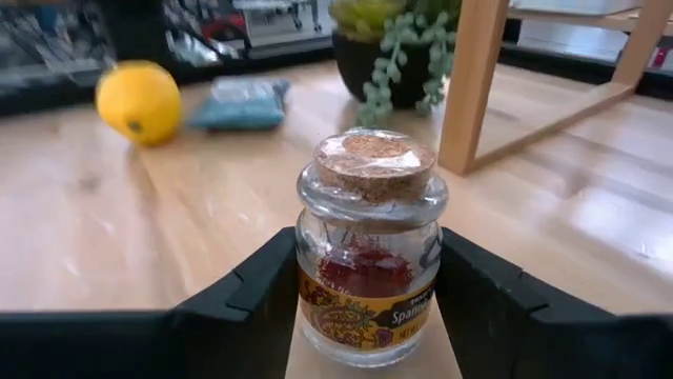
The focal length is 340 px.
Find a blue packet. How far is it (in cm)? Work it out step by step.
Pixel: (244, 101)
Endpoints: (202, 103), (284, 103)
Size in the image = 284 - 202 = 82 px
True size ≈ 6.2 cm
Depth = focal length · true size / size in the image = 340 · 6.2 / 82 = 25.7 cm
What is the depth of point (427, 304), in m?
0.093
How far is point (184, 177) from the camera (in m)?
0.201
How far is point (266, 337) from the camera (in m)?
0.066
